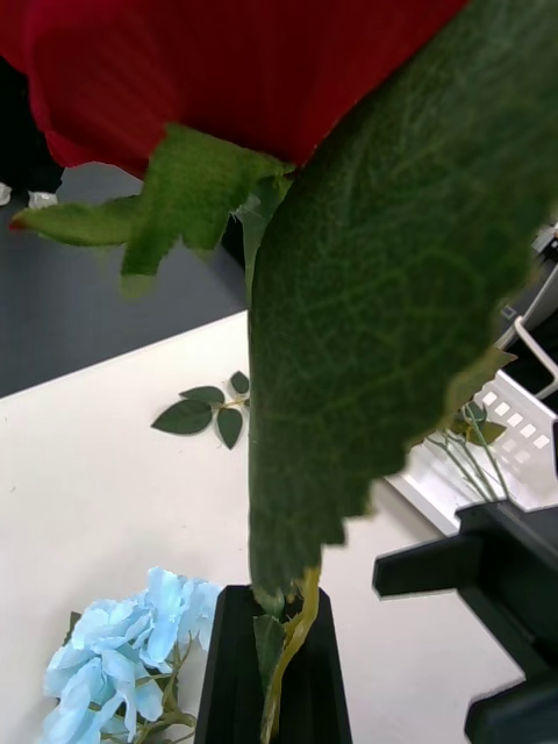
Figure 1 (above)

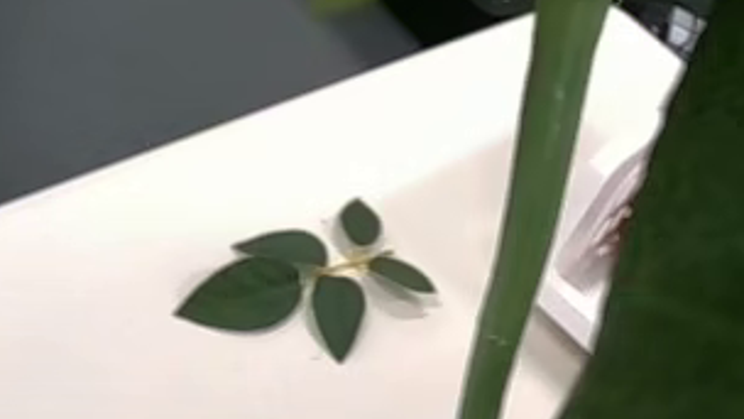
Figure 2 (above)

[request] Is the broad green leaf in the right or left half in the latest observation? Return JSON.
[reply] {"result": "left"}
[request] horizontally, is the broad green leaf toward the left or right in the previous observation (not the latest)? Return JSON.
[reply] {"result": "left"}
